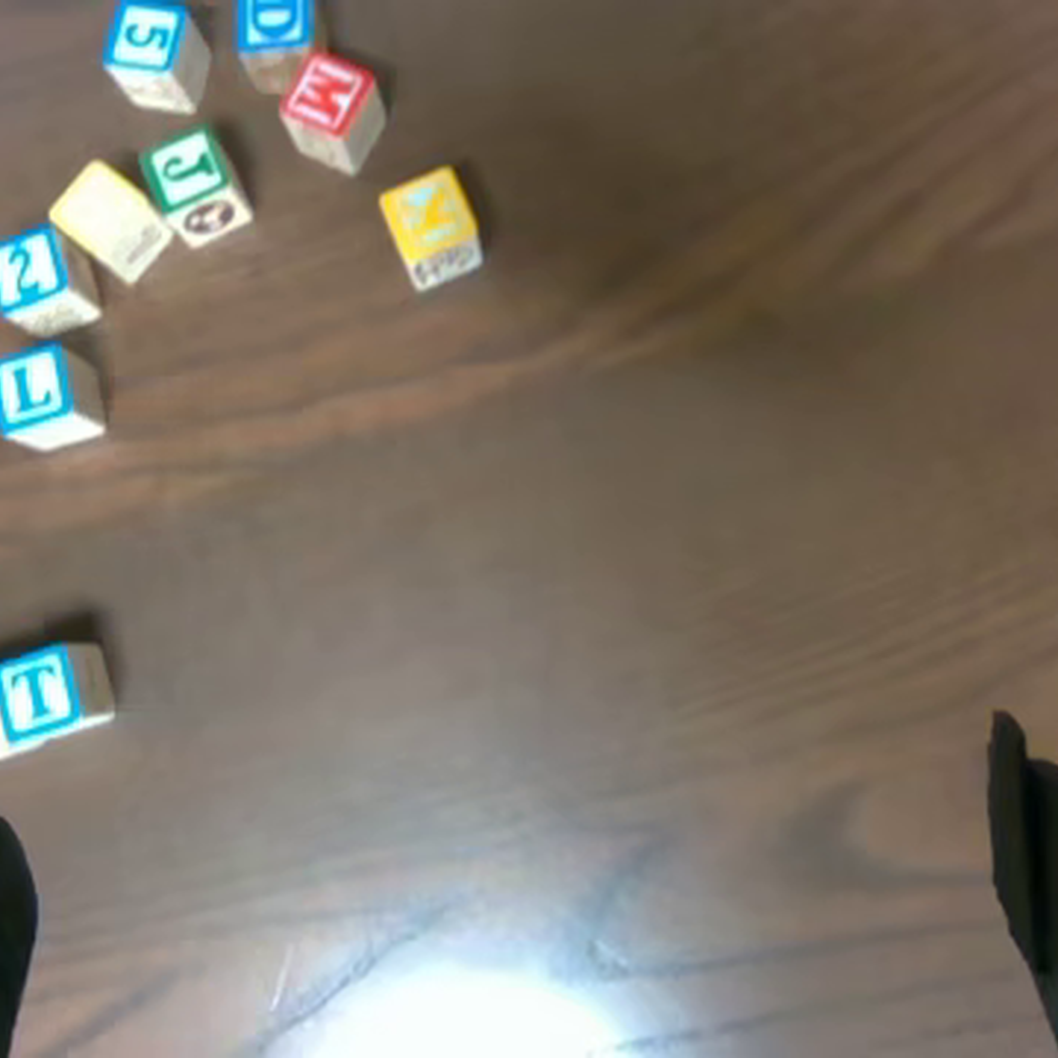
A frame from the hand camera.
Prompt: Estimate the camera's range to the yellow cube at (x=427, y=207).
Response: It's about 36.2 centimeters away.

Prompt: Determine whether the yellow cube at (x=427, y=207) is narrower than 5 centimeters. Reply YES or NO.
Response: YES

